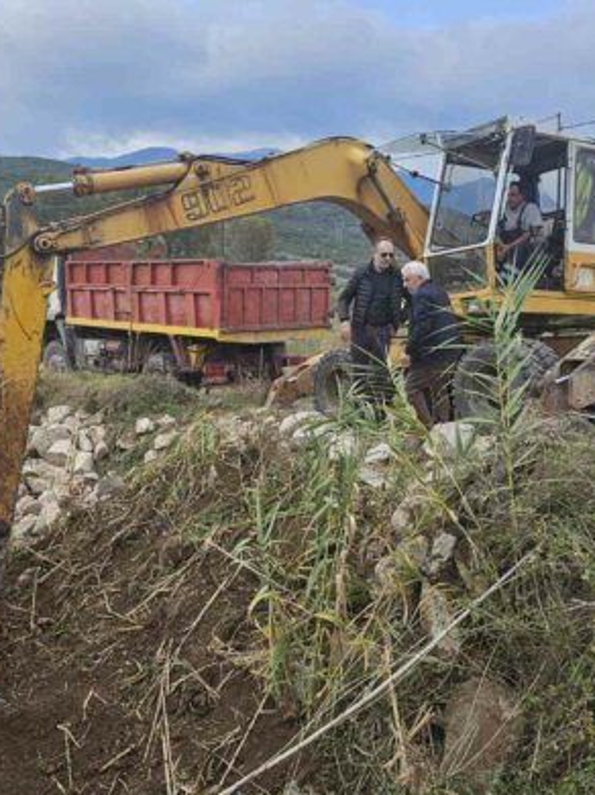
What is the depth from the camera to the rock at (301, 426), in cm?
564.1
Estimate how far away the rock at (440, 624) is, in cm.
342.2
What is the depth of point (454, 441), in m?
3.806
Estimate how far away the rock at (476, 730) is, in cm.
311.1
